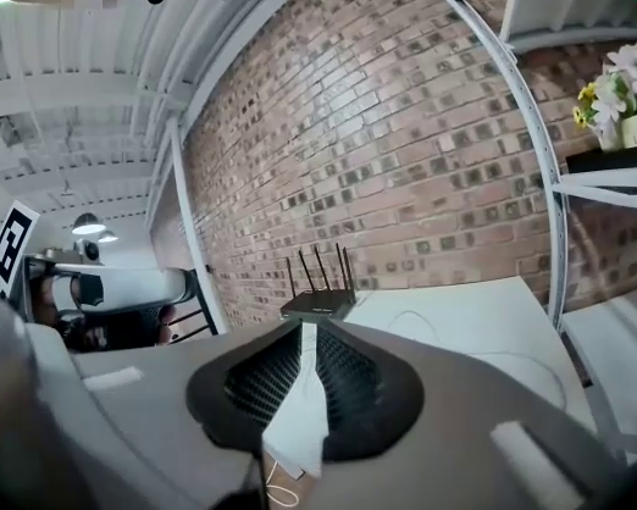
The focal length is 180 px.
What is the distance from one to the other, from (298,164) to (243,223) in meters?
0.592

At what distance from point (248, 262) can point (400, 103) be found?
1.218 meters

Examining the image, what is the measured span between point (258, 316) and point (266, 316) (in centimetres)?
13.1

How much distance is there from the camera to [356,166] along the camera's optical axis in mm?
616

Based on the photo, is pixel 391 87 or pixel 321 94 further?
pixel 321 94

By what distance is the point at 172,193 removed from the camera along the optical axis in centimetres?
205.2

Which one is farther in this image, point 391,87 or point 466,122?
point 391,87

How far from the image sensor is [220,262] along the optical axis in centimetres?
152.5

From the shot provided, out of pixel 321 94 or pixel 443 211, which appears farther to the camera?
pixel 321 94

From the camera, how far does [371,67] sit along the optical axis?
445mm

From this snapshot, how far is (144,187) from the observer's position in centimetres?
297.4

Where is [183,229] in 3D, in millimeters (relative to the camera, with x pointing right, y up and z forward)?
(-1714, 278, 2006)

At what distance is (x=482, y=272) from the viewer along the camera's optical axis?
480 mm

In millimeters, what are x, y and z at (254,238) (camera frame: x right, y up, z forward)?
(-400, 98, 1106)

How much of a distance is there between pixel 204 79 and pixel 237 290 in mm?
1865

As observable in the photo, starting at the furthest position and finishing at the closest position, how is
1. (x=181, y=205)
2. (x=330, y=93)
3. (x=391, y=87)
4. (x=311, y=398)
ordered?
(x=181, y=205)
(x=330, y=93)
(x=391, y=87)
(x=311, y=398)

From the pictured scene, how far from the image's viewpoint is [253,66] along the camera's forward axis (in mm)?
707

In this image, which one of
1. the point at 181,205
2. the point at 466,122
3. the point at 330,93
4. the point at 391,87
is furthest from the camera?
the point at 181,205

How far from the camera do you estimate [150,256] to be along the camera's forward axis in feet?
13.158

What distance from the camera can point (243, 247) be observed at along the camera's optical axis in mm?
1209

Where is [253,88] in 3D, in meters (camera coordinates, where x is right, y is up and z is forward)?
(-0.372, 0.937, 0.759)

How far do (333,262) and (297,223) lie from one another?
0.256 metres

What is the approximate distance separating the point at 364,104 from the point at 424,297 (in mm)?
696
